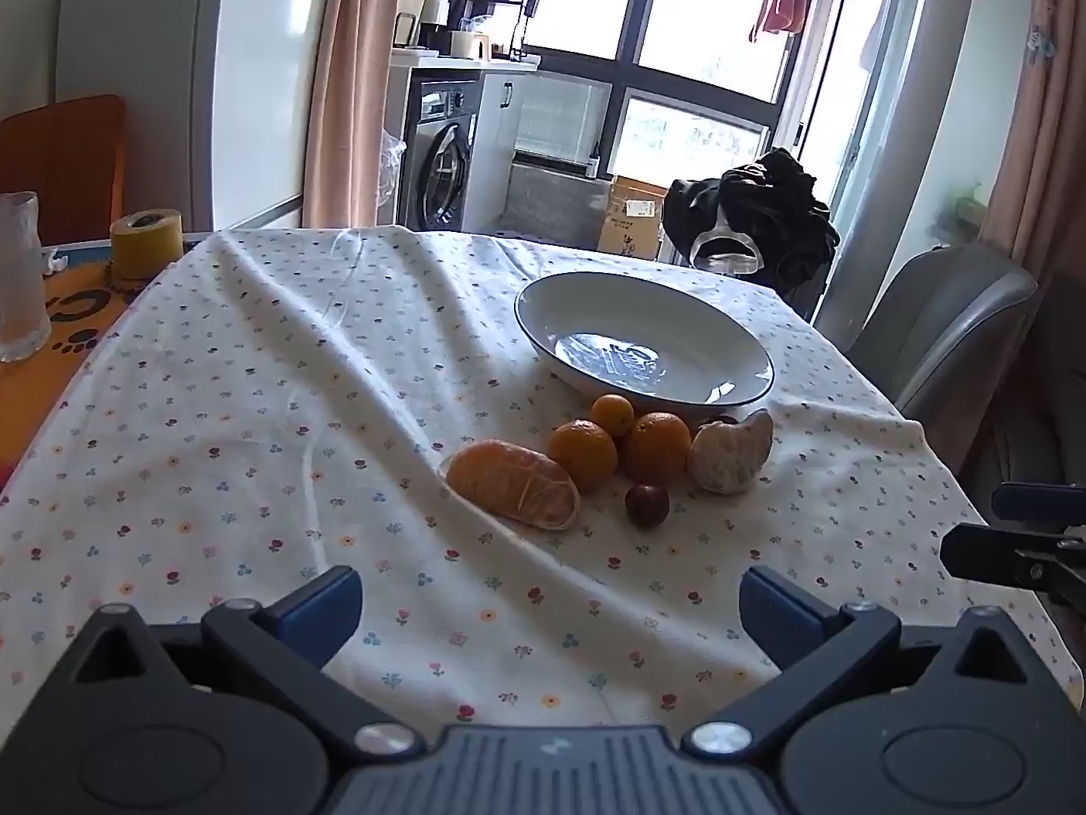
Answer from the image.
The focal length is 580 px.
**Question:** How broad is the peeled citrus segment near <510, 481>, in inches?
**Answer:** Probably around 1.5in.

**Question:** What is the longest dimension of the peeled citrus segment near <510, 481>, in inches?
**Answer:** around 3.0in

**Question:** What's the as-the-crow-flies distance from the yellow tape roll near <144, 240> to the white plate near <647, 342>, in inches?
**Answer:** My estimate is 19.1in.

